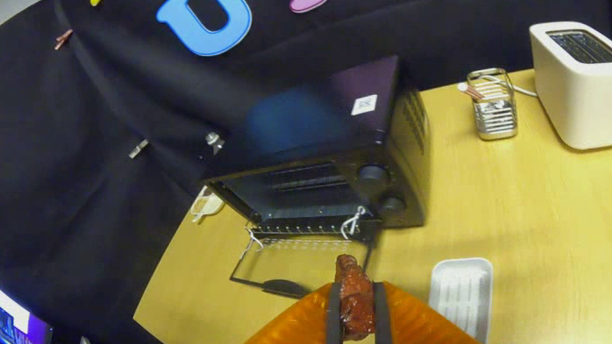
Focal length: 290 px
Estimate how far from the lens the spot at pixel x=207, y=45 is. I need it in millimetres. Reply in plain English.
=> In this image, the depth of the spot at pixel x=207, y=45 is roughly 821mm.
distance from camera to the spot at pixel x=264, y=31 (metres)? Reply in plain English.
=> From where the picture was taken, the spot at pixel x=264, y=31 is about 0.742m away.
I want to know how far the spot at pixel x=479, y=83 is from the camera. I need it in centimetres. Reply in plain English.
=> Seen from the camera, the spot at pixel x=479, y=83 lies at a depth of 44.2cm.
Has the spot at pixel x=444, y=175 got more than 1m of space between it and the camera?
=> No.
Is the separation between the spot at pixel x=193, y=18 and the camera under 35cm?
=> No.
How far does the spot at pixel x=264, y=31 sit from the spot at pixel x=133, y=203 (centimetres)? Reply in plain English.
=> The spot at pixel x=133, y=203 and the spot at pixel x=264, y=31 are 96.5cm apart.
